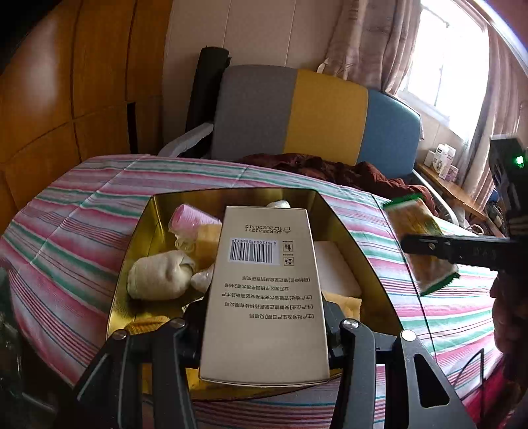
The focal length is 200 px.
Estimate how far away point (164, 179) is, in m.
0.420
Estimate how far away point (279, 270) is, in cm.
9.4
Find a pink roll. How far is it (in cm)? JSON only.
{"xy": [193, 217], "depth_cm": 23.8}
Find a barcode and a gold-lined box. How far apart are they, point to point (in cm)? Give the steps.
Barcode: at (252, 251), depth: about 10.0 cm
Gold-lined box: at (344, 233), depth: about 26.3 cm
Difference in the image plane: about 11.7 cm
Depth difference = 26.3 - 10.0 = 16.3 cm
Distance = sqrt(difference in the image plane^2 + depth difference^2) = sqrt(11.7^2 + 16.3^2) = 20.1 cm
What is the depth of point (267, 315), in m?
0.080
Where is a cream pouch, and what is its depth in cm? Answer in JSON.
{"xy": [158, 277], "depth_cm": 18.4}
